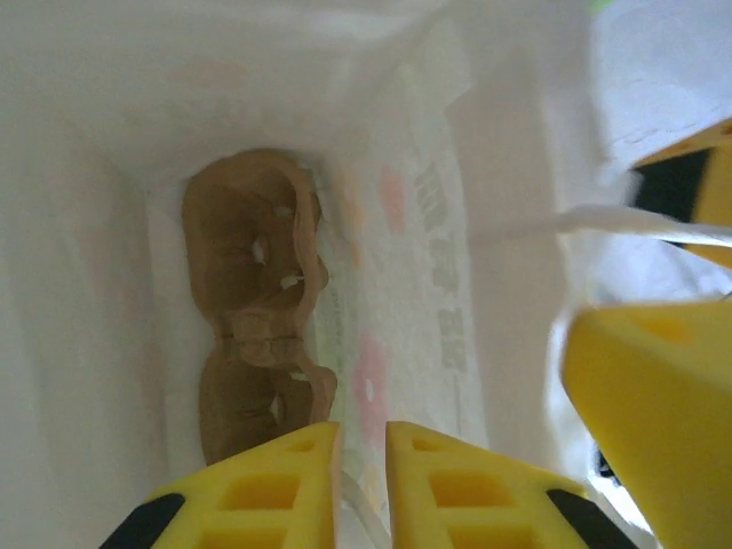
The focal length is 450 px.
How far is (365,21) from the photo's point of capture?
12.6 centimetres

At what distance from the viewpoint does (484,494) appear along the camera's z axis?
0.233ft

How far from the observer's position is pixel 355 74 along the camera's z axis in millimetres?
158

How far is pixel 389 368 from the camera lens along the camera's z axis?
207 mm

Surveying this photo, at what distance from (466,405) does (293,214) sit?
0.185 meters

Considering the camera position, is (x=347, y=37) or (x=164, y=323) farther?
(x=164, y=323)

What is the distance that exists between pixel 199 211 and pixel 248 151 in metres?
0.058

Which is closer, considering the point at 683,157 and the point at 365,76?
the point at 683,157

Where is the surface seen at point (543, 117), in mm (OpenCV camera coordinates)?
(42, -36, 102)

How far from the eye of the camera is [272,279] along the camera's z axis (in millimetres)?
303

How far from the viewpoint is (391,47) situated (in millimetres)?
137

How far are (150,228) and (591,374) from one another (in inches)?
11.65

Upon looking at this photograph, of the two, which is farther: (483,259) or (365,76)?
(365,76)

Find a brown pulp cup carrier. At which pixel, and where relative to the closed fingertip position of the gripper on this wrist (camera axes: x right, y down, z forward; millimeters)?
(253, 269), offset (-73, -40, 213)

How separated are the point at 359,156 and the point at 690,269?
34.7 centimetres

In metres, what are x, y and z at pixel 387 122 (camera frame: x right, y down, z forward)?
(0.010, -0.057, 0.168)

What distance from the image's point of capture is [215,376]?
11.27 inches

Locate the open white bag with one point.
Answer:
(104,287)

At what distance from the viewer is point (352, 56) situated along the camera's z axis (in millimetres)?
146
